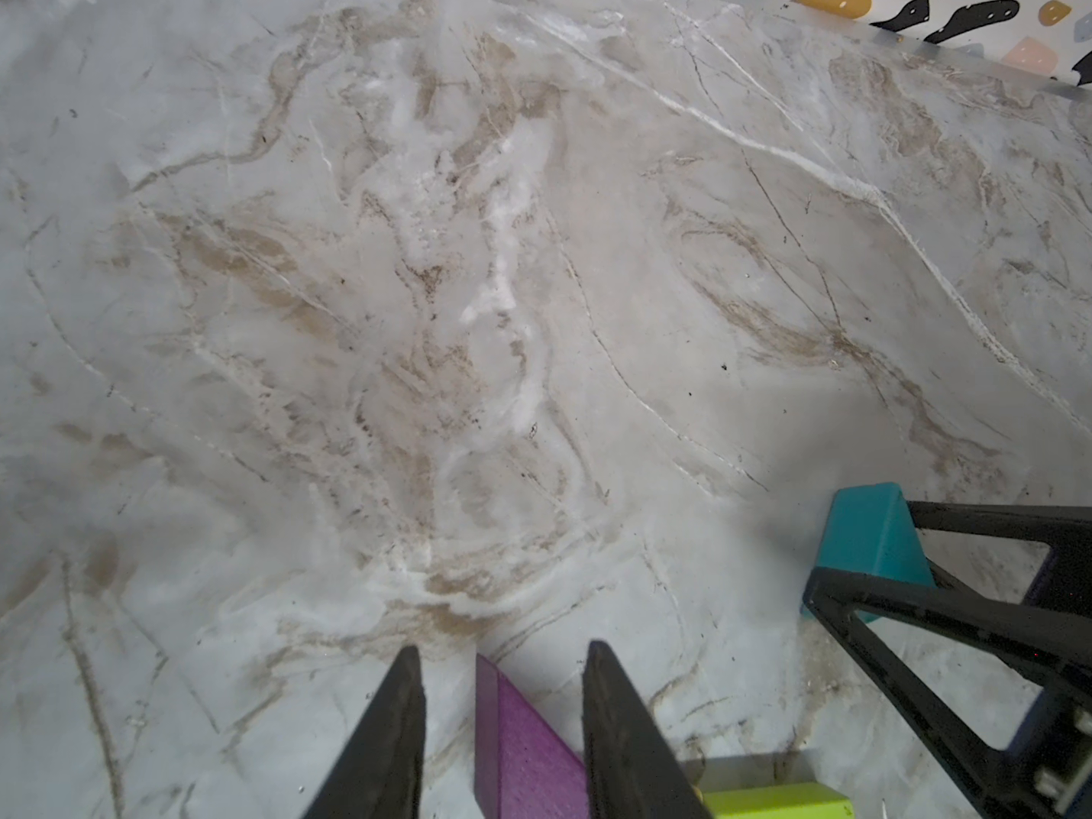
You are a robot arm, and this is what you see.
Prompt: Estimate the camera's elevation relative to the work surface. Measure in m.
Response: 0.190 m

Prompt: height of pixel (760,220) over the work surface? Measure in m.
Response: 0.000 m

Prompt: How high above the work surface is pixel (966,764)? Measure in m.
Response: 0.060 m

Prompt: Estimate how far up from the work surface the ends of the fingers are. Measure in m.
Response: 0.088 m

